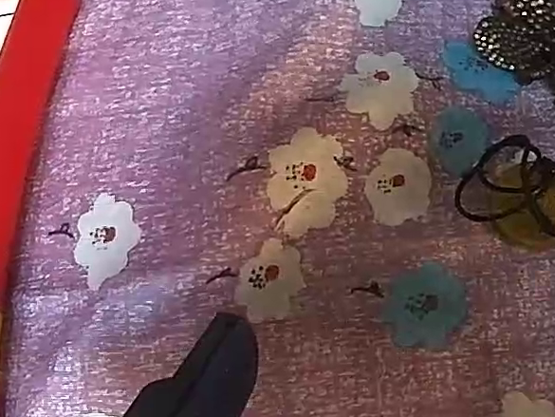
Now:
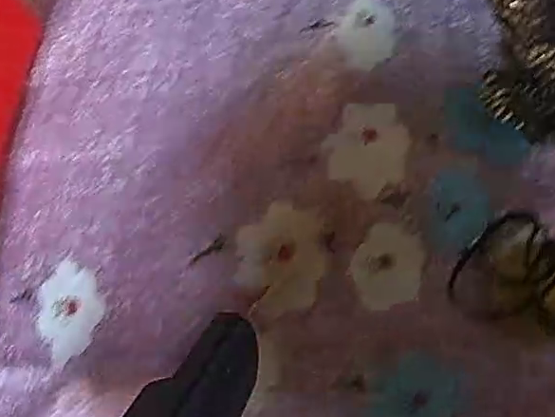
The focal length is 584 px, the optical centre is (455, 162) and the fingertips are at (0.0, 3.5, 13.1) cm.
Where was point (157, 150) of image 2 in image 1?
[191, 97]
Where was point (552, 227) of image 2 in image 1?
[543, 150]
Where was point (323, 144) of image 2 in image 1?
[341, 85]
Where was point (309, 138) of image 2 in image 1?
[328, 80]
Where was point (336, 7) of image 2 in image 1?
out of view
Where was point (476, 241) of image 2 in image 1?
[477, 163]
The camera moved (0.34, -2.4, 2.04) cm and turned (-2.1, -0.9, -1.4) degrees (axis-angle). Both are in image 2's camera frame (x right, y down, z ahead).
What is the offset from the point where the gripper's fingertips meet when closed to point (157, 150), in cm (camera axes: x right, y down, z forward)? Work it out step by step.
Match in image 1: (191, 97)
Lens distortion: noticeable, but triangulation still works here
Without the rotation = (191, 97) rotated by (2.1, 0.9, 1.4) degrees = (203, 69)
Shift in y = 69 - 150 = -81 px
Pixels from centre = 69 - 162 = -93 px
Depth = (focal length * move down - pixels from centre * move ahead) / shift = (584 * (-2.4) - (-93) * 2.04) / (-81) = (-1401.6 - (-189.72)) / (-81) = -1211.88 / (-81) = 15.0 cm
Right of the camera ≈ -8.5 cm
Down from the camera ≈ -0.3 cm
From the fingertips = (right, down, depth) - fingertips = (-8.5, -0.3, 15.0) - (0.0, 3.5, 13.1) = (-8.5, -3.8, 1.9) cm
Between the fingers? no
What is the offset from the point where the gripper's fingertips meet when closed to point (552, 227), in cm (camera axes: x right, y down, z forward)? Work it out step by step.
Match in image 1: (543, 150)
Lens distortion: small
Without the rotation = (543, 150) rotated by (2.1, 0.9, 1.4) degrees = (553, 131)
Shift in y = 131 - 227 = -96 px
Pixels from centre = 131 - 162 = -31 px
Depth = (focal length * move down - pixels from centre * move ahead) / shift = (584 * (-2.4) - (-31) * 2.04) / (-96) = (-1401.6 - (-63.24)) / (-96) = -1338.36 / (-96) = 13.9 cm
Right of the camera = (x - centre x) * depth / focal length = (552 - 455) * 13.9 / 584 = 2.3 cm
Down from the camera = (y - centre y) * depth / focal length = (227 - 162) * 13.9 / 584 = 1.5 cm
From the fingertips = (right, down, depth) - fingertips = (2.3, 1.5, 13.9) - (0.0, 3.5, 13.1) = (2.3, -2.0, 0.8) cm
Between the fingers? maybe
